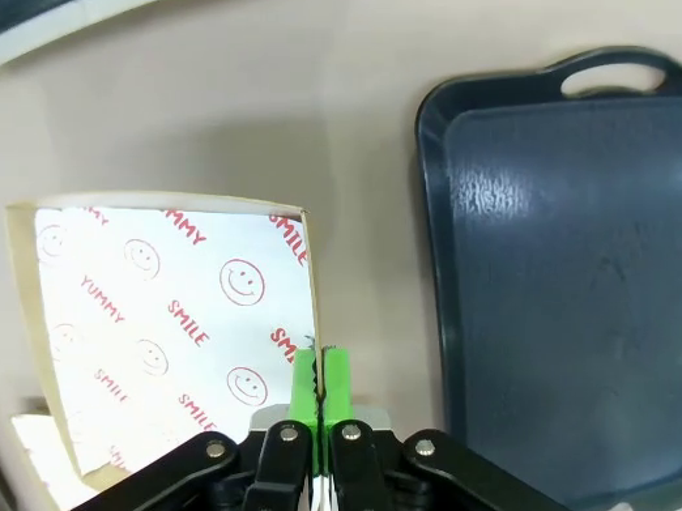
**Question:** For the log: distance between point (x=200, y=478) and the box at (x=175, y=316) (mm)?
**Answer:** 69 mm

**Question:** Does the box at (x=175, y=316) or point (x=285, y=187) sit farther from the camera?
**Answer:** point (x=285, y=187)

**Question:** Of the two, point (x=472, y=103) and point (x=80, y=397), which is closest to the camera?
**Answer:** point (x=80, y=397)

